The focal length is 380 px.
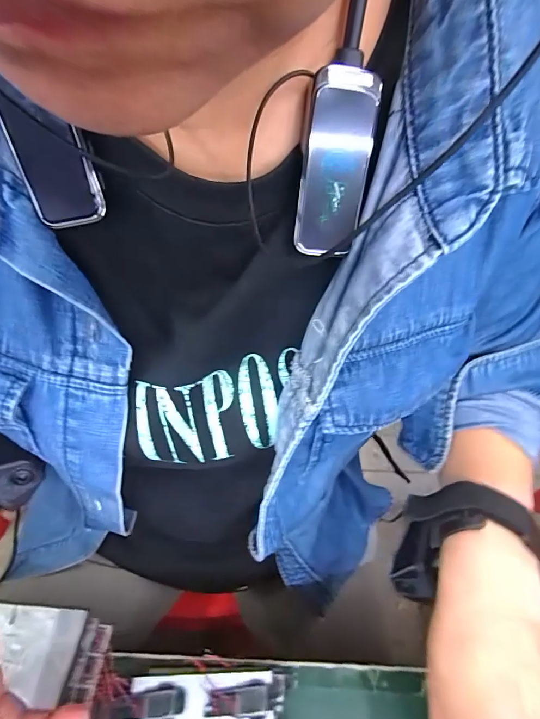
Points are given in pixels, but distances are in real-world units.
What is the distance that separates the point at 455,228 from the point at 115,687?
298 mm

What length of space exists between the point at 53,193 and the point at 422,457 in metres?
0.298

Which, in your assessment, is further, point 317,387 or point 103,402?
point 103,402

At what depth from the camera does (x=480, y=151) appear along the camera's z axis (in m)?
0.132

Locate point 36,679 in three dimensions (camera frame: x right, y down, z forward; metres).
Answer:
(-0.135, 0.185, 0.222)

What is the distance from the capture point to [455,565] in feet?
0.722

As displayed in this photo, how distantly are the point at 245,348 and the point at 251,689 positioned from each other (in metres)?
0.198

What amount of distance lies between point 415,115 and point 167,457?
0.194 m

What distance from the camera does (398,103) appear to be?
5.62 inches

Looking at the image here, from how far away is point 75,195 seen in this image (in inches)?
5.79

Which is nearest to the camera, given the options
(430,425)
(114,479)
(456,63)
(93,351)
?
(456,63)

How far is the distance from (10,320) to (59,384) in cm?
3.5

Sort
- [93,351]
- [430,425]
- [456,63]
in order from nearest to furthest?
[456,63] < [93,351] < [430,425]

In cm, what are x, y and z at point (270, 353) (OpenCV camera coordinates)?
(0.0, -0.3, 19.8)

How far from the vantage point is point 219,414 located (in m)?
0.208

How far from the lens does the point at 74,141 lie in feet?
0.460

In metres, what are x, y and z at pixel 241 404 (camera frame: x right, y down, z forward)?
(-0.015, 0.024, 0.207)

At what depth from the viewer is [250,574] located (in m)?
0.389

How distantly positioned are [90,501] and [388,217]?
222 millimetres

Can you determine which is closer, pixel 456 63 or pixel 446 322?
pixel 456 63

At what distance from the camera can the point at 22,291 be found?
0.166 meters

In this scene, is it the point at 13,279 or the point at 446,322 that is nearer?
the point at 13,279

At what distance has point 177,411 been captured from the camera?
0.190m
